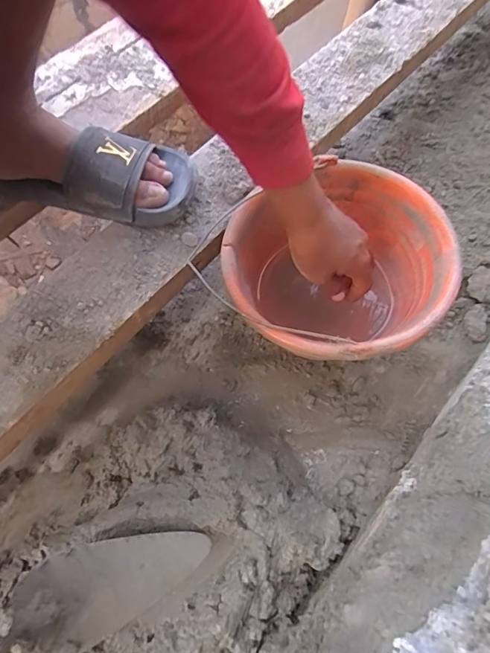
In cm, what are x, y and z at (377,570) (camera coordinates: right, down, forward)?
(9.8, 18.0, 33.1)

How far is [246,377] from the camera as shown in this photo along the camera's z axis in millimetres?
587

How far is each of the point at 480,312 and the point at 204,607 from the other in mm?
470

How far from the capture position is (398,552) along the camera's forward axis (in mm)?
330

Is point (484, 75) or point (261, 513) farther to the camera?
point (484, 75)

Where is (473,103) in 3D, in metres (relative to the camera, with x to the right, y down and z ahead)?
(0.390, -0.381, 0.763)

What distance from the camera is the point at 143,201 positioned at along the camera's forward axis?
474 mm

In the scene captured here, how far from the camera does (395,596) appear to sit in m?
0.291

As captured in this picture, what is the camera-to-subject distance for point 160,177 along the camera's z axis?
0.490 metres

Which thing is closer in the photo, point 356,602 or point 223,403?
point 356,602

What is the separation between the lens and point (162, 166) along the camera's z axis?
1.643 ft

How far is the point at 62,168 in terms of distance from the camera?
0.462 meters

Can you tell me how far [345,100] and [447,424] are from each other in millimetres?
421

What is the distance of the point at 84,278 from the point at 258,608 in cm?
37.0

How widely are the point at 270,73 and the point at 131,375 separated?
1.346 ft

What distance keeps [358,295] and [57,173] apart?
35.9cm

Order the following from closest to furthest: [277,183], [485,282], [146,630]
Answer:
[277,183]
[146,630]
[485,282]

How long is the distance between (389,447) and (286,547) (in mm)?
165

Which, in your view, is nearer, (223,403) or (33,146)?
(33,146)

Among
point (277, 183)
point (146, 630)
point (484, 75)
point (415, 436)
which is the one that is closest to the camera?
point (277, 183)

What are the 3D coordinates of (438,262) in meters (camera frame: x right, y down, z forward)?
(0.210, -0.070, 0.486)

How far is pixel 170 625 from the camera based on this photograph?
1.417 feet

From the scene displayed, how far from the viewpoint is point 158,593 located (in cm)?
43.9
